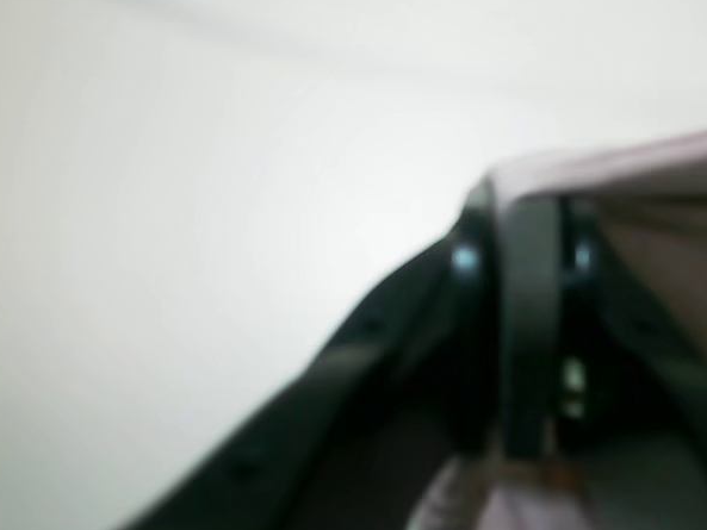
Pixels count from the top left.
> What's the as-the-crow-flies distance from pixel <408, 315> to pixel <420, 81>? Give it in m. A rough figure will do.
My estimate is 0.26 m.
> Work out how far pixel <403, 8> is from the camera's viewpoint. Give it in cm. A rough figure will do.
Its depth is about 34 cm.
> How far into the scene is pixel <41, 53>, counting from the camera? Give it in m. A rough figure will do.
0.39 m from the camera.
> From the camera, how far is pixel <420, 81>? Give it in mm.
Roughly 325 mm.
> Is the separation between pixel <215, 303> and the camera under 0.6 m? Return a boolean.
True
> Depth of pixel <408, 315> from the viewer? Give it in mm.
89 mm.
